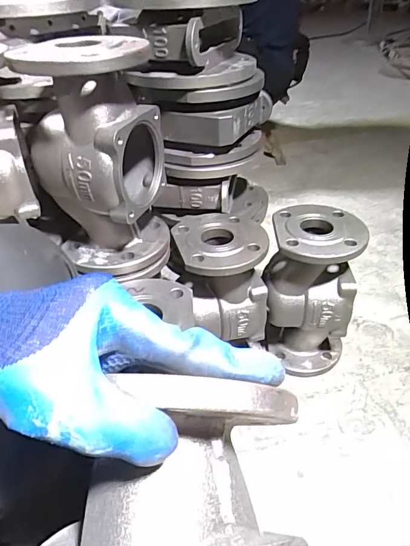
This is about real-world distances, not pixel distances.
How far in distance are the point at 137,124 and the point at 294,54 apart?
0.903 m

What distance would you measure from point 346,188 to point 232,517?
1246 mm

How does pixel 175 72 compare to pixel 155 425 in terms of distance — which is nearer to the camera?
pixel 155 425

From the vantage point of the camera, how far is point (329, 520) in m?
0.563

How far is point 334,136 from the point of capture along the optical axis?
158.0 cm

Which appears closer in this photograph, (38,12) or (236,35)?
(38,12)

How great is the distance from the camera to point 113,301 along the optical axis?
199 millimetres

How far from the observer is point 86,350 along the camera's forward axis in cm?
18.1

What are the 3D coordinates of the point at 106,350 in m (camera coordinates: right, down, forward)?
(-0.047, 0.037, 0.200)

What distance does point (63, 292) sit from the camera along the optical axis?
0.197m

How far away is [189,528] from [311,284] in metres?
0.534

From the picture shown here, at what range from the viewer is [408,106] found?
77.65 inches

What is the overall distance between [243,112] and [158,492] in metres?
0.584

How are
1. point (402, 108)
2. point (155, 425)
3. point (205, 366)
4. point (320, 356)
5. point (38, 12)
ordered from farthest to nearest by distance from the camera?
point (402, 108), point (320, 356), point (38, 12), point (205, 366), point (155, 425)

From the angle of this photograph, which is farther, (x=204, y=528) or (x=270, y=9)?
(x=270, y=9)

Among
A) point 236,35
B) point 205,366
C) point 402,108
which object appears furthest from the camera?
point 402,108

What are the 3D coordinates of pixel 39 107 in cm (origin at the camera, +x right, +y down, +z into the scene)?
(-24.1, -24.2, 61.0)

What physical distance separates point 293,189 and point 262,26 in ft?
1.548

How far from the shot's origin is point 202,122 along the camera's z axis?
63.9cm

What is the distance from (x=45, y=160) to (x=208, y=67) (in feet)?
0.895

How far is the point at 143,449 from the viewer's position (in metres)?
0.179

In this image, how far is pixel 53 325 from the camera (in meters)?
0.184

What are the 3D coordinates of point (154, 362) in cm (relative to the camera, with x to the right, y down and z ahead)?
(-2.4, 4.3, 20.1)
